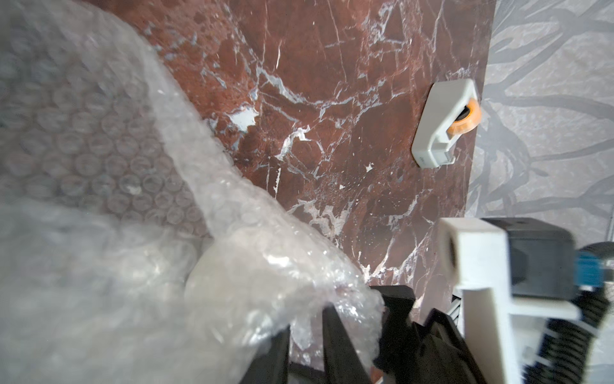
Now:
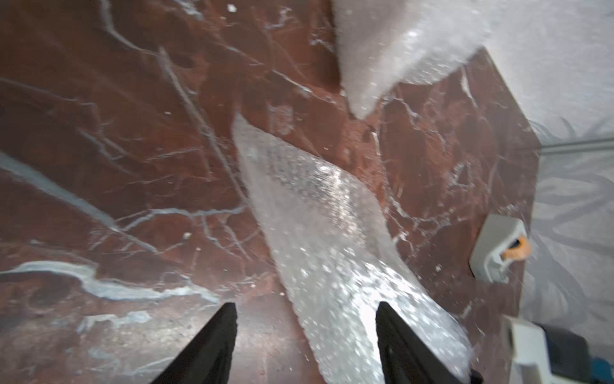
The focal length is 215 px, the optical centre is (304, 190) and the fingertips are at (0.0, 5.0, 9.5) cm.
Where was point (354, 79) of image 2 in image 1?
out of view
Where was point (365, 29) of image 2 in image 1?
out of view
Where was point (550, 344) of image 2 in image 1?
[512, 252]
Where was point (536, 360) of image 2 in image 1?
[489, 283]
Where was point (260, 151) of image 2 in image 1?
out of view
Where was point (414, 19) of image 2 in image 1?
out of view
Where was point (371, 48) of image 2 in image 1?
out of view
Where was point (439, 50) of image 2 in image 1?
out of view
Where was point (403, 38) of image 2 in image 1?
out of view
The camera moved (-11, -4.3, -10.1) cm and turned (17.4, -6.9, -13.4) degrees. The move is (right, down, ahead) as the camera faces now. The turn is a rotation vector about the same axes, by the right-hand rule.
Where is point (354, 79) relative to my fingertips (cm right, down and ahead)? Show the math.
Match in image 1: out of view, so can't triangulate
Depth by eye ≈ 17.6 cm
Right of the camera ≈ 4.1 cm
Down from the camera ≈ -8.5 cm
From the fingertips = (right, down, depth) − fingertips = (4.1, -8.5, 17.6) − (0.0, 5.0, 9.5) = (4.1, -13.5, 8.1) cm
Is that point where the fingertips would close? no
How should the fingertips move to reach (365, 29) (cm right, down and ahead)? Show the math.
Match in image 1: out of view, so can't triangulate
Depth by eye ≈ 18.0 cm
Right of the camera ≈ 5.1 cm
Down from the camera ≈ -12.6 cm
From the fingertips = (right, down, depth) − fingertips = (5.1, -12.6, 18.0) − (0.0, 5.0, 9.5) = (5.1, -17.6, 8.5) cm
Is that point where the fingertips would close? no
